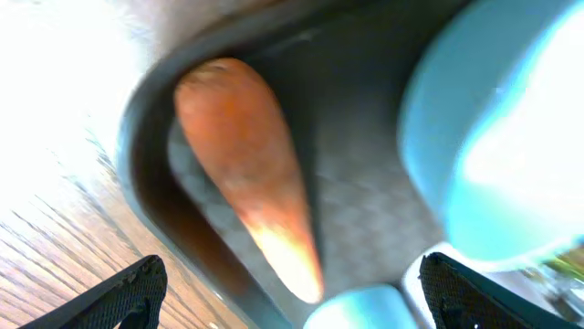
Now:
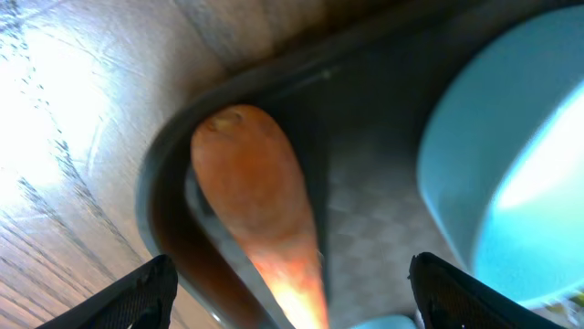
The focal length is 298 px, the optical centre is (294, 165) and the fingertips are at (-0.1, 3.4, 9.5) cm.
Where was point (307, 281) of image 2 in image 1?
[300, 232]
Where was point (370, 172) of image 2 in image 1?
[354, 137]
